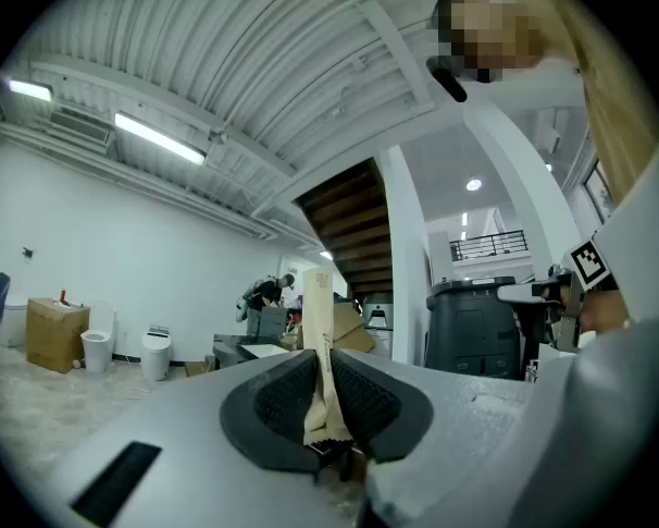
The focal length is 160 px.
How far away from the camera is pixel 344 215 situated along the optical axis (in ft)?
8.090

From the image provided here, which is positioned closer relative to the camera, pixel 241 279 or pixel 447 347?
pixel 447 347

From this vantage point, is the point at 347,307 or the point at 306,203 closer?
the point at 347,307

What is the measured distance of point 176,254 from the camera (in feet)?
6.926

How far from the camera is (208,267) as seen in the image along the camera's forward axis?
251.7 cm

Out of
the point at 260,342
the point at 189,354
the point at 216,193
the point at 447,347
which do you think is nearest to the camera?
the point at 447,347

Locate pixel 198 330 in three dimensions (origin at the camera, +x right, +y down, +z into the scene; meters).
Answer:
(-2.206, 1.120, 2.203)

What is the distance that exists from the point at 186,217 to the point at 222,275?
1.254 m

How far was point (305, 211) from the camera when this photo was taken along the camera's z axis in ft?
8.437

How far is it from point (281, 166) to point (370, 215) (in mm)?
1370

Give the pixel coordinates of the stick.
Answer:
[319,312]

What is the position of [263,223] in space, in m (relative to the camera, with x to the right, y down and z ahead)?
(-1.279, -0.790, 3.021)

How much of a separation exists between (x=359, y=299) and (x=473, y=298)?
2.894m

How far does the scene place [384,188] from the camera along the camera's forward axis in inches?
75.59

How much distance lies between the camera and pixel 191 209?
2.246 meters

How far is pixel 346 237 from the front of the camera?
8.895 feet

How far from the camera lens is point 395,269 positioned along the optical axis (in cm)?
111.0

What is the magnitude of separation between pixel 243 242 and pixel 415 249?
3086 millimetres
